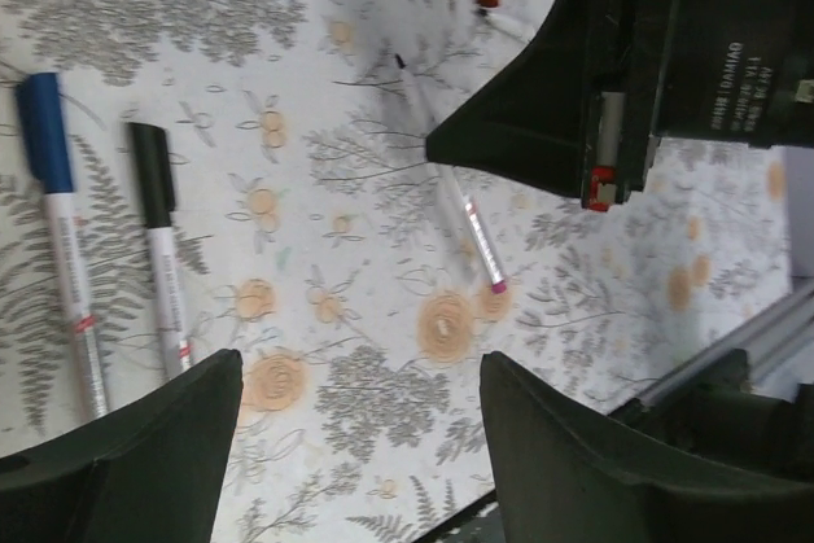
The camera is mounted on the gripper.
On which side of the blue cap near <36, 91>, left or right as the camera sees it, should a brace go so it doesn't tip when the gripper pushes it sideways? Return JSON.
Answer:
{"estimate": "left"}
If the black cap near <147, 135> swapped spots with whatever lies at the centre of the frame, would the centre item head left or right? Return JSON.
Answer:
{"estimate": "left"}
